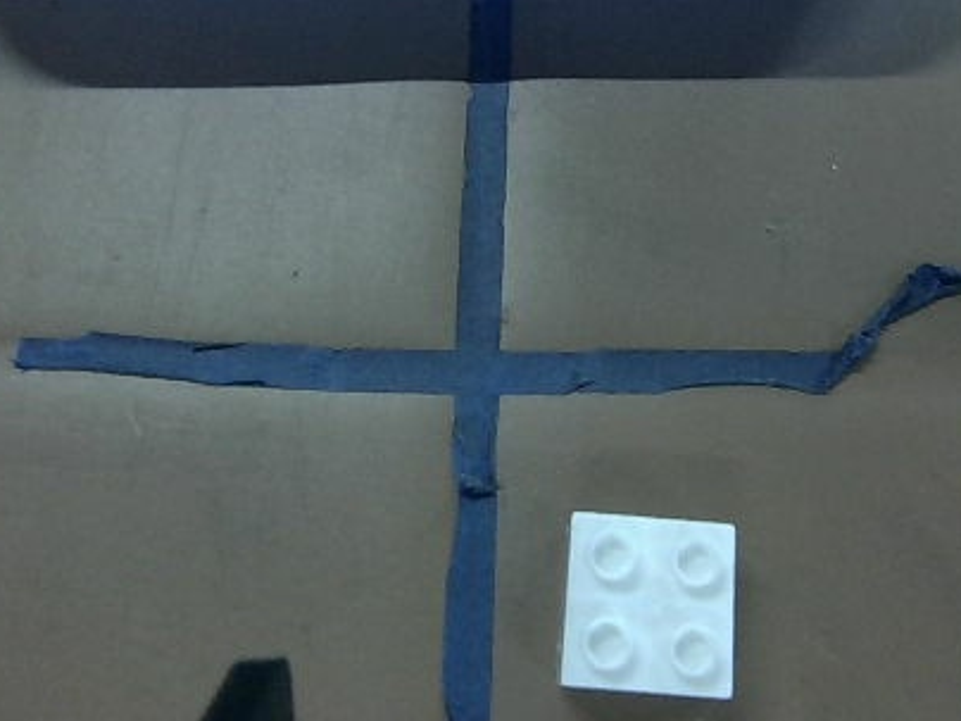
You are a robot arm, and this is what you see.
Q1. Quick check: the block located at column 650, row 579 wider than 2 centimeters?
A1. yep

Q2. From this vantage point, how far off is the block located at column 650, row 579?
A2. about 20.9 centimeters

